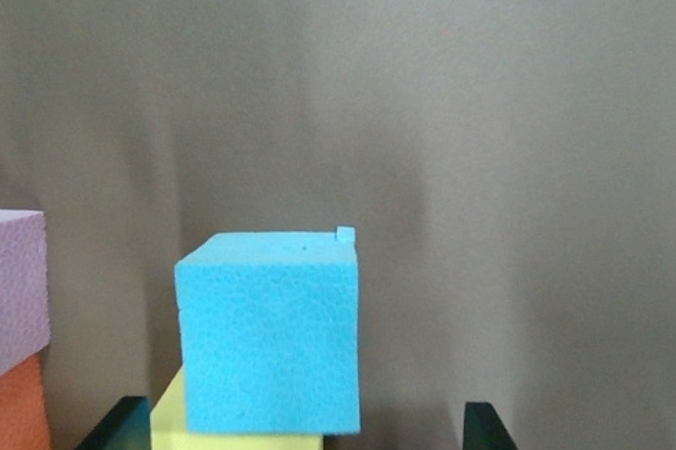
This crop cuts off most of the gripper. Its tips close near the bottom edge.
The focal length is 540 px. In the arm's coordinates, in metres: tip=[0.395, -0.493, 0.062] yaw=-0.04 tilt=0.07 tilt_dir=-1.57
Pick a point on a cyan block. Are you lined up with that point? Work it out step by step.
Cyan block: pixel (270, 335)
Spot straight below the gripper: (308, 421)
Gap right in the image ≈ -0.011 m
Gap up in the image ≈ 0.029 m
Image right, in the arm's axes = (cos(yaw), sin(yaw)) = (cos(-0.04), sin(-0.04)) = (0.999, -0.040)
Image up, in the arm's axes = (-sin(yaw), cos(yaw)) = (0.040, 0.999)
Move = gap right * image right + gap up * image up = -0.011 * (0.999, -0.040) + 0.029 * (0.040, 0.999) = (-0.010, 0.029) m
Target = tip + move = (0.395, -0.493) + (-0.010, 0.029) = (0.385, -0.464) m
Length of the move = sqrt((-0.010)^2 + 0.029^2) = 0.031 m
Lined up (within 0.02 m)? 0.031 >= 0.02, so no
